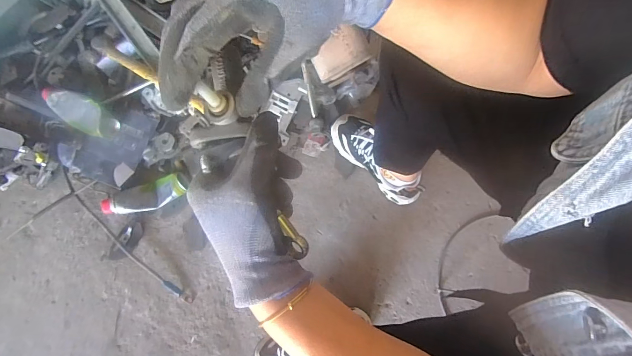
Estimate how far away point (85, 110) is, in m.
0.75
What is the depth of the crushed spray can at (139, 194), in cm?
80.5
